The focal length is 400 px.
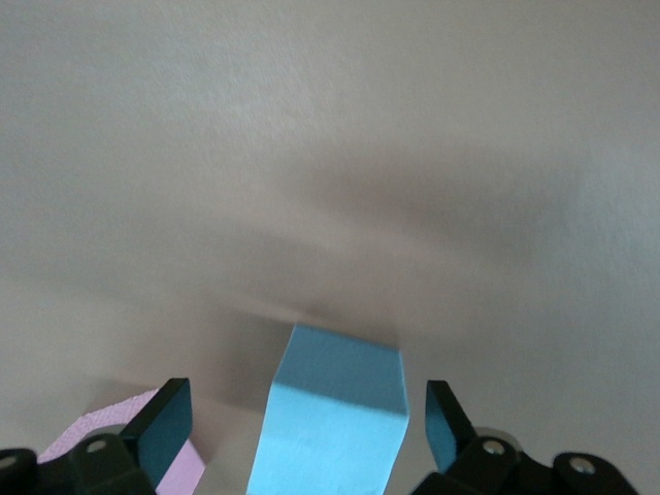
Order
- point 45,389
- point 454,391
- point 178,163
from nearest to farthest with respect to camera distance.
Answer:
point 178,163
point 454,391
point 45,389

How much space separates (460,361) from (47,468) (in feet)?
0.601

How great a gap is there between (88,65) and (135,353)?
155 millimetres

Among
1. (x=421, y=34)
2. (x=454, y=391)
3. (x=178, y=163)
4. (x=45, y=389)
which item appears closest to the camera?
(x=421, y=34)

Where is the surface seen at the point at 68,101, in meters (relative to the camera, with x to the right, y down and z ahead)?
(-0.132, -0.075, 0.198)

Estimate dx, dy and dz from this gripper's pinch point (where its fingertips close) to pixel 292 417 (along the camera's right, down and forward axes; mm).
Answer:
(-7, 6, 0)

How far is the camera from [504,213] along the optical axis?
0.194 metres

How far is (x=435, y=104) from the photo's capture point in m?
0.184

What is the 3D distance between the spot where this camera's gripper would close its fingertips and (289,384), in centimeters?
1.1

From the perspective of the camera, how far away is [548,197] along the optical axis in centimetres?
19.1

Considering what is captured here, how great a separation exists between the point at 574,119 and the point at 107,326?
26.6cm

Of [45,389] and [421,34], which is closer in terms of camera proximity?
[421,34]

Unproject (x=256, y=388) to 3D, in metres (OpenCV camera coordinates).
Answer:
(-0.045, 0.079, 0.232)

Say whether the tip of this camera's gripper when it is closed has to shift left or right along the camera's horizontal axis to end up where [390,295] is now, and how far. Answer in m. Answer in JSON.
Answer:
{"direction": "right", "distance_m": 0.040}

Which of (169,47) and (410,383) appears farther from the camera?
(410,383)

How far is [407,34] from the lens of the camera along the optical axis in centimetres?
17.7

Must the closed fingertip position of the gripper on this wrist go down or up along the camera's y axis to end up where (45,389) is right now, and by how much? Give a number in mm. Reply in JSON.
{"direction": "down", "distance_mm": 23}

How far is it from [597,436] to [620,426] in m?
0.013

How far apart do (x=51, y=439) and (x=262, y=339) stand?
16.2 centimetres

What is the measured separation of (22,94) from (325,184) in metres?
0.158

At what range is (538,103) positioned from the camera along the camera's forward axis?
180mm

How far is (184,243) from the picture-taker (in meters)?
0.212

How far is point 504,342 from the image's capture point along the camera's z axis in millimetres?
212

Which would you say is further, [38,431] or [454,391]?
[38,431]

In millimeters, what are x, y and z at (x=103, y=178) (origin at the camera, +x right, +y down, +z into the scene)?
(-120, -38, 206)

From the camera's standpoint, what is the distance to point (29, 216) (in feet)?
0.707

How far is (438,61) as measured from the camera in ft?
0.587
